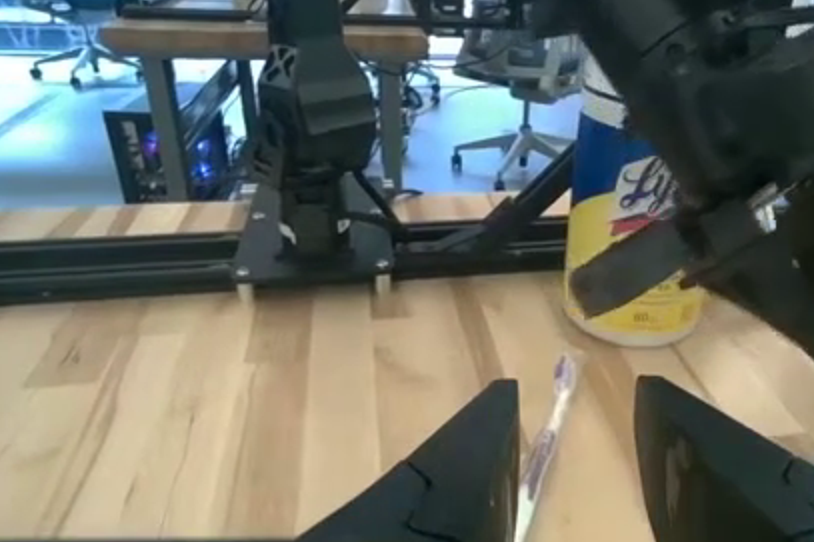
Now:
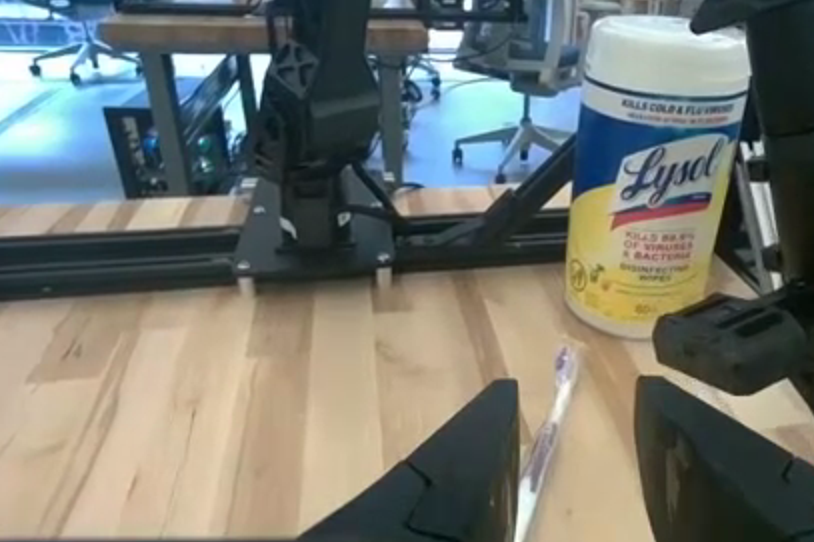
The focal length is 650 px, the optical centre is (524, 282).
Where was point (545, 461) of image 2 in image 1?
[542, 469]
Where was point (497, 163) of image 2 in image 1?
[495, 169]
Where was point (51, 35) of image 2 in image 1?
[52, 38]
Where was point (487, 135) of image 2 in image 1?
[486, 141]
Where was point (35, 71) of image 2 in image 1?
[35, 74]
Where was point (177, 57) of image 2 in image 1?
[177, 61]
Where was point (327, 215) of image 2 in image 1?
[326, 221]
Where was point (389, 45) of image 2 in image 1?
[388, 51]
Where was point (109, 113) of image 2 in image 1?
[108, 117]
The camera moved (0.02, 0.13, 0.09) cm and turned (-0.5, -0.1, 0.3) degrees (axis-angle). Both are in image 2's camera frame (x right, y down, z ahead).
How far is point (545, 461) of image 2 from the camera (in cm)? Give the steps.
Match in image 1: (542, 469)
Lens distortion: small
Without the rotation = (542, 469) rotated by (0.5, 0.1, -0.3) degrees = (544, 463)
Disparity in y = 463 - 461 = 2 px, too small to triangulate
Estimated depth ≈ 36.8 cm
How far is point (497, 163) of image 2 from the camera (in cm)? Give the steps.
Match in image 1: (495, 169)
Lens distortion: small
Without the rotation = (495, 169) rotated by (0.5, 0.1, -0.3) degrees = (495, 163)
Disparity in x = 495 - 497 = -2 px, too small to triangulate
Estimated depth ≈ 304.3 cm
